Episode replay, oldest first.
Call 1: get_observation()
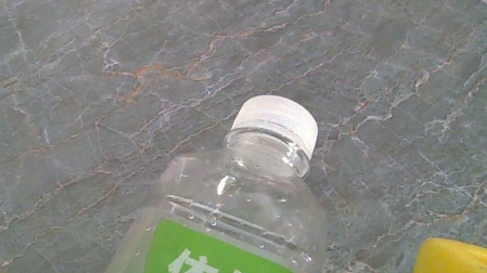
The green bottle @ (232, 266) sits 17 mm from the gripper's fingertips.
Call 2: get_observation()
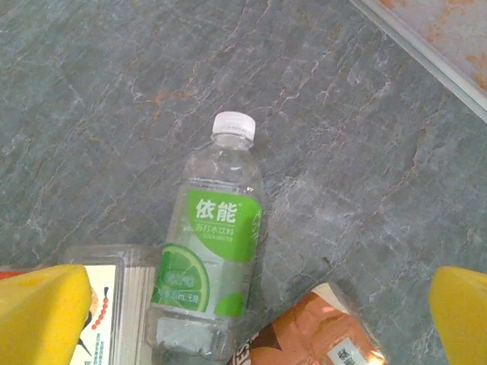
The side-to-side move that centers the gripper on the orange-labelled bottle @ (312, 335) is 29 mm right.
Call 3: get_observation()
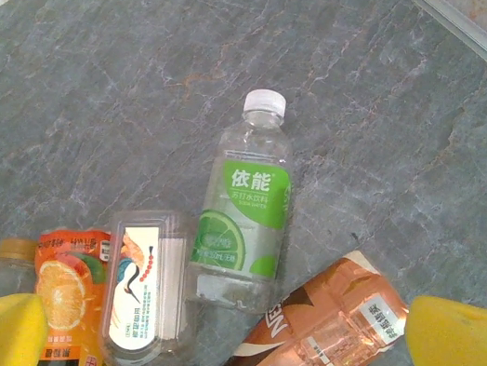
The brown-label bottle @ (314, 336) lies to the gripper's right.
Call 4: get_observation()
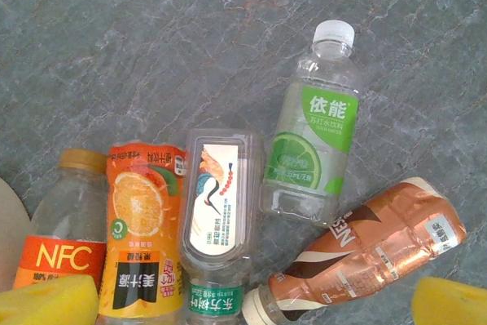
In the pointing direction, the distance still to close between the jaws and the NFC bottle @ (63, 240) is 121 mm.
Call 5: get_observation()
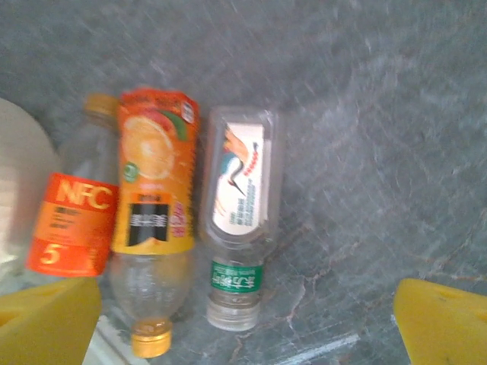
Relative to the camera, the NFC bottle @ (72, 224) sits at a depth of 225 mm.
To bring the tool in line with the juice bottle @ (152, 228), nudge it left.
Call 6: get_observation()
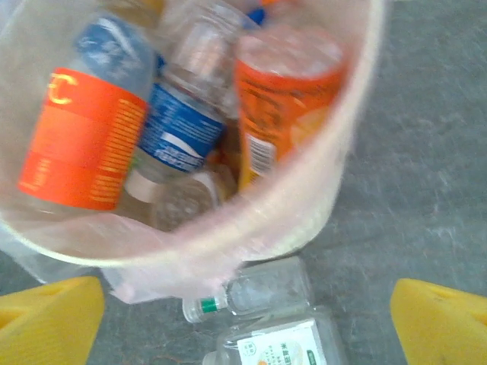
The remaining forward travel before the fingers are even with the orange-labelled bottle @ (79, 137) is 96 mm.
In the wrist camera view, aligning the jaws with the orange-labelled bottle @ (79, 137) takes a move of 97 mm left and 20 mm up.
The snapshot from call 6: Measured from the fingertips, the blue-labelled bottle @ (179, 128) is 147 mm away.
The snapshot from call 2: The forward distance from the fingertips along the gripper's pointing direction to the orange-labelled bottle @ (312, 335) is 54 mm.
